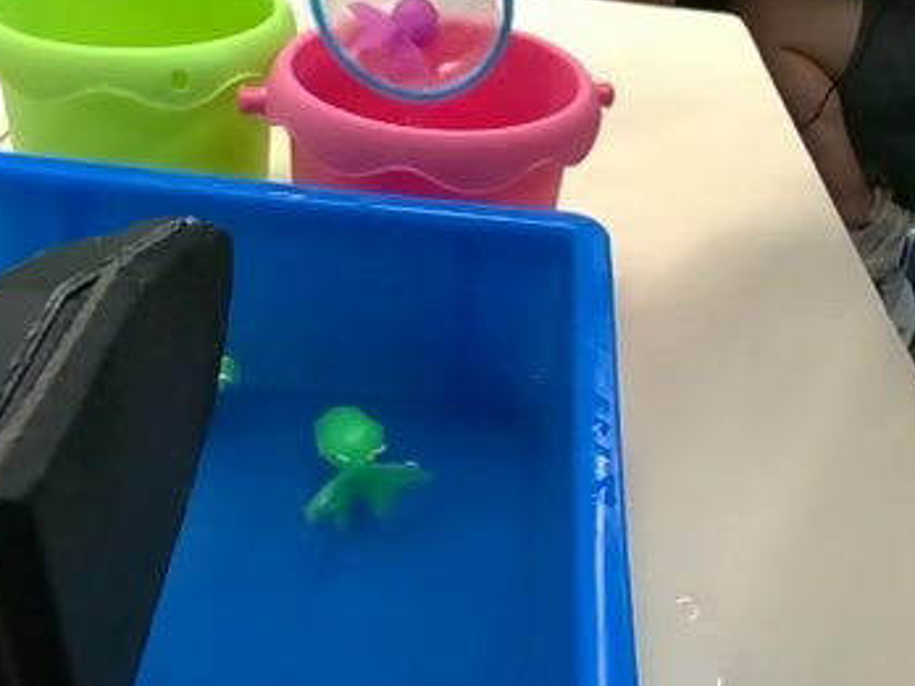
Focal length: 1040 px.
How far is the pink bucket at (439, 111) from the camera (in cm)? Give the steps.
True span ≈ 12.0 cm
Opposite edges: (240, 92), (599, 127)
Span in the image = √((599 - 240)² + (127 - 92)²) = 361 px
Distance = focal length × true span / span in the image = 1040 × 12.0 / 361 = 34.6 cm
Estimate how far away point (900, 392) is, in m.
0.382
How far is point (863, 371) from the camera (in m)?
0.392
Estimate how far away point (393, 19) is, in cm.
37.3
